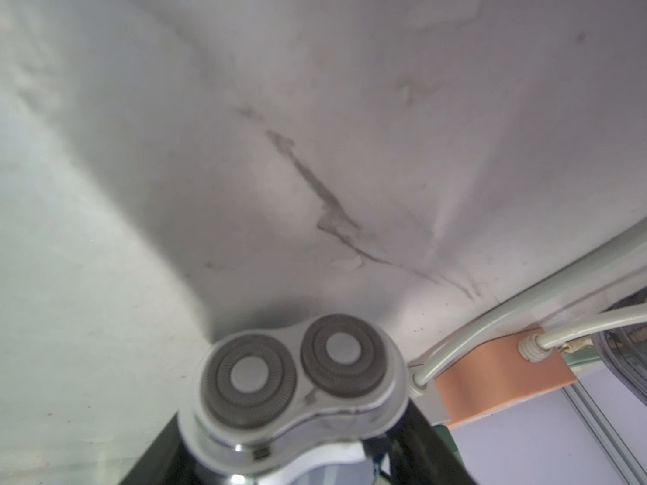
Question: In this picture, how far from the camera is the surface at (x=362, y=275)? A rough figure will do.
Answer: 9 cm

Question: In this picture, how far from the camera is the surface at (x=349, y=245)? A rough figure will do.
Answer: 8 cm

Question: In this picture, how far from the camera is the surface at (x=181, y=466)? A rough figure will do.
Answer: 6 cm

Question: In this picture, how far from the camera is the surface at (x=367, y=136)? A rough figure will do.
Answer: 5 cm

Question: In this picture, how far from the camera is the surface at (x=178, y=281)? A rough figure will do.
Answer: 7 cm

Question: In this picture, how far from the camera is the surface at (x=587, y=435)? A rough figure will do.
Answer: 66 cm

